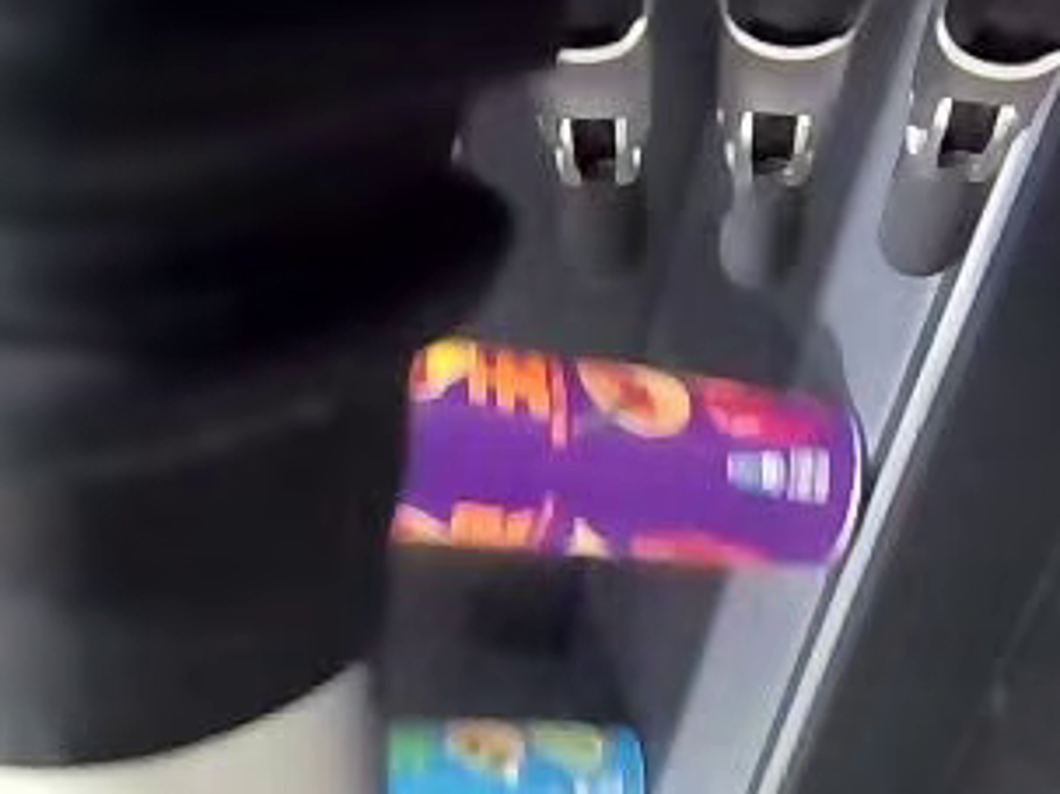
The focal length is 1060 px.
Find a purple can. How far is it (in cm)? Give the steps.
Position in the image: (550, 452)
Endpoints: (622, 556), (637, 365)
Apparent size = √((637 − 622)² + (556 − 365)²) = 192 px
Physical size ≈ 6.8 cm
Depth = focal length × physical size / apparent size = 1060 × 6.8 / 192 = 37.5 cm
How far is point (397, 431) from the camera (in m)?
0.07
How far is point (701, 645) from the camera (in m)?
0.49
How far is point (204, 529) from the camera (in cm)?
6.7
